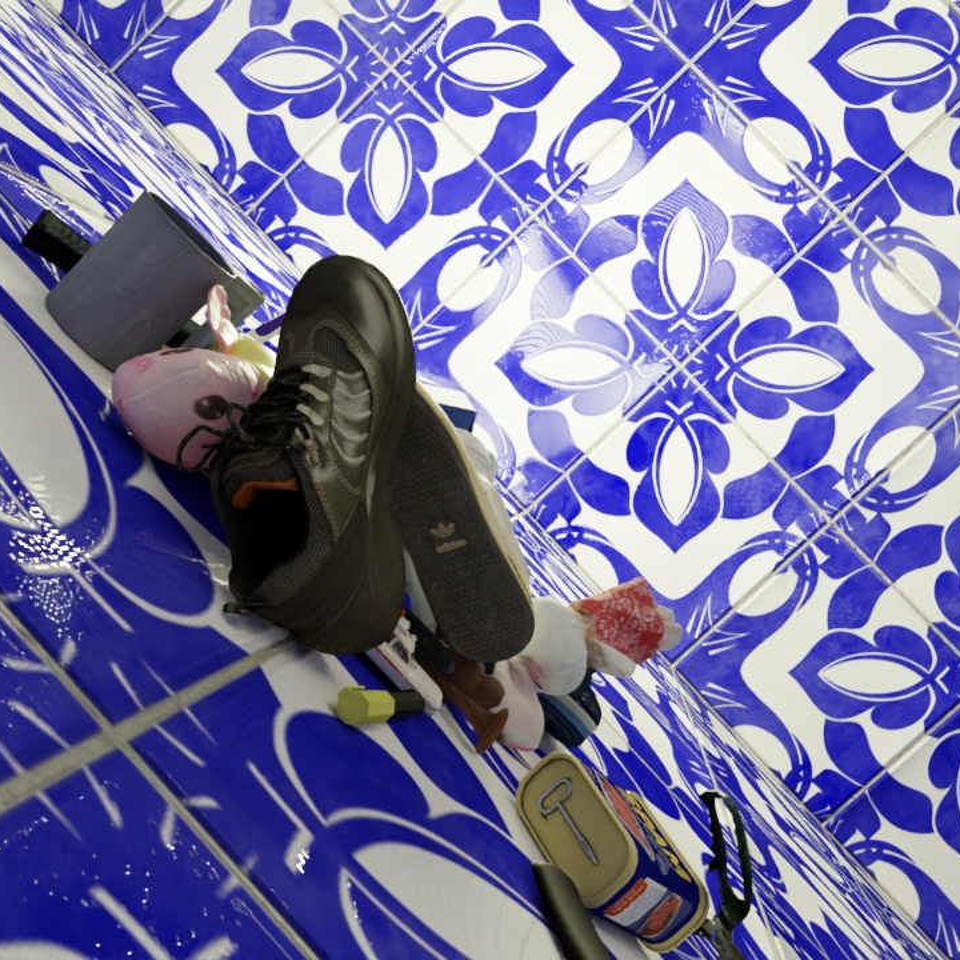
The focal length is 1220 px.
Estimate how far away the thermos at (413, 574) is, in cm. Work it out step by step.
Opposite edges: (469, 433), (422, 622)
Actual span across the line of sight ≈ 15.8 cm
Span in the image = sqrt((469 - 422)^2 + (622 - 433)^2) = 195 px
Depth = focal length * actual span / span in the image = 1220 * 15.8 / 195 = 98.9 cm
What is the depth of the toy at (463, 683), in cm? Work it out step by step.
Opposite edges: (407, 612), (494, 742)
Actual span across the line of sight ≈ 11.0 cm
Span in the image = sqrt((494 - 407)^2 + (742 - 612)^2) = 156 px
Depth = focal length * actual span / span in the image = 1220 * 11.0 / 156 = 86.0 cm
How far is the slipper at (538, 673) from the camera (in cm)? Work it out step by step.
Opposite edges: (536, 598), (535, 749)
Actual span across the line of sight ≈ 14.0 cm
Span in the image = sqrt((536 - 535)^2 + (749 - 598)^2) = 151 px
Depth = focal length * actual span / span in the image = 1220 * 14.0 / 151 = 113.1 cm
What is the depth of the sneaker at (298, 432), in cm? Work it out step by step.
Opposite edges: (333, 255), (315, 651)
Actual span across the line of sight ≈ 22.3 cm
Span in the image = sqrt((333 - 315)^2 + (651 - 255)^2) = 396 px
Depth = focal length * actual span / span in the image = 1220 * 22.3 / 396 = 68.7 cm
